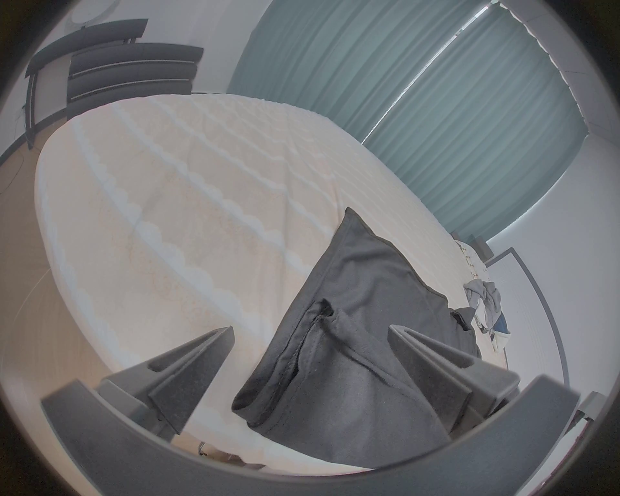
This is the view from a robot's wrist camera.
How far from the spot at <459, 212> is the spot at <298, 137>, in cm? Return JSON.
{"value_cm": 182.0}
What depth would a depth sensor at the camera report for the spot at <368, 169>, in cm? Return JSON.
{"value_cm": 60.2}
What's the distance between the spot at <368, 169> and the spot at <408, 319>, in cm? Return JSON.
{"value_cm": 57.7}
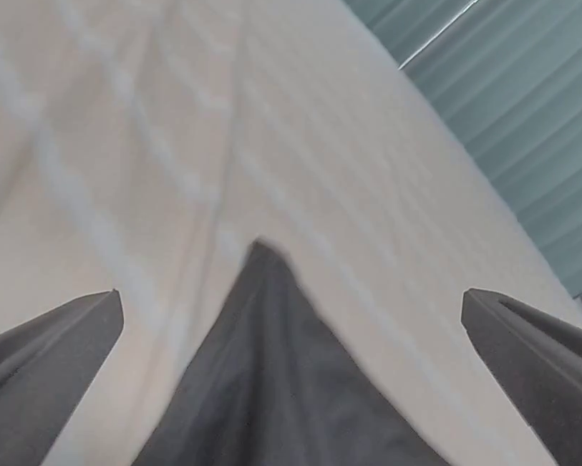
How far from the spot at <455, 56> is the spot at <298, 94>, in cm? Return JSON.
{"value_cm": 117.6}
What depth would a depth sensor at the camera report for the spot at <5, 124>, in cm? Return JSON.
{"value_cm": 15.3}
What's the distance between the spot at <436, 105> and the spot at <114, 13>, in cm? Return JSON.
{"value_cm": 138.0}
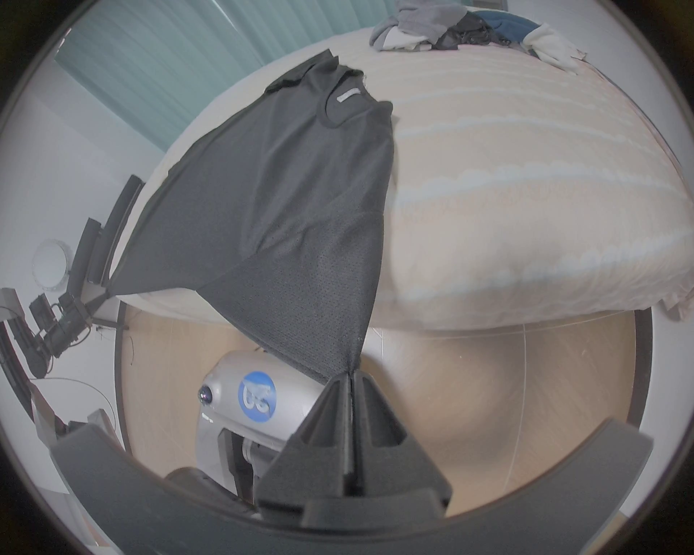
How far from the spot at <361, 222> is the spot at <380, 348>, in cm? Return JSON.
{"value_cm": 45.9}
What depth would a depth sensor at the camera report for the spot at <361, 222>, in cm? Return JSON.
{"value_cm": 12.0}
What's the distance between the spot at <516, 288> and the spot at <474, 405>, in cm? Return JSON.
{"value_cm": 47.5}
